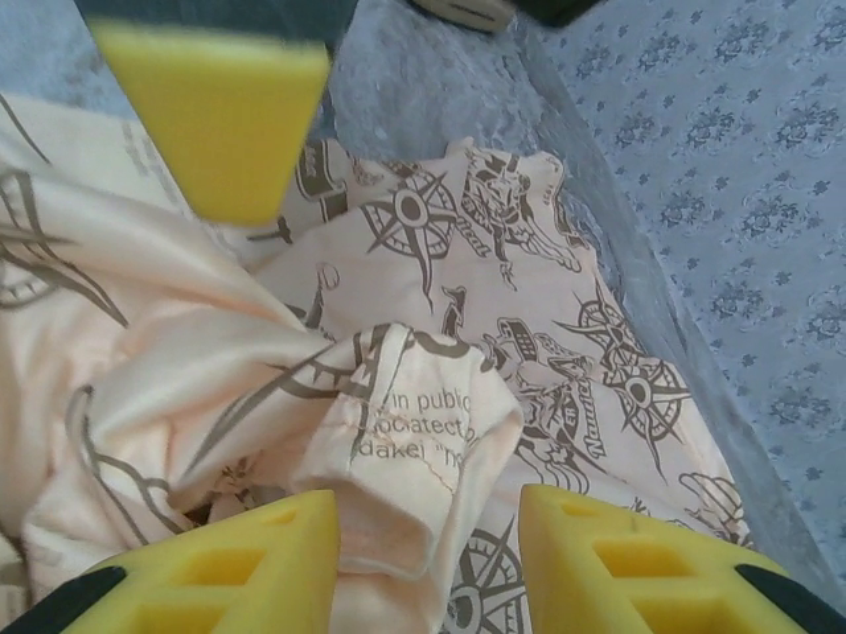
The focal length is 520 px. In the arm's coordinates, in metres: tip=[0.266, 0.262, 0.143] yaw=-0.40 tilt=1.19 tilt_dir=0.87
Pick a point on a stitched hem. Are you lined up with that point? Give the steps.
Stitched hem: pixel (410, 449)
Where the gripper would land if lowered straight down: (351, 547)
Error right in the image ≈ 0.005 m
Error up in the image ≈ 0.018 m
Image right, in the arm's axes = (cos(yaw), sin(yaw)) = (cos(-0.40), sin(-0.40)) = (0.921, -0.389)
Image up, in the arm's axes = (-sin(yaw), cos(yaw)) = (0.389, 0.921)
Move = error right * image right + error up * image up = 0.005 * (0.921, -0.389) + 0.018 * (0.389, 0.921) = (0.012, 0.015) m
Goal = tip + move = (0.266, 0.262) + (0.012, 0.015) = (0.278, 0.277) m
Distance to move = sqrt(0.012^2 + 0.015^2) = 0.019 m
Lined up (within 0.02 m)? 0.019 < 0.02, so yes
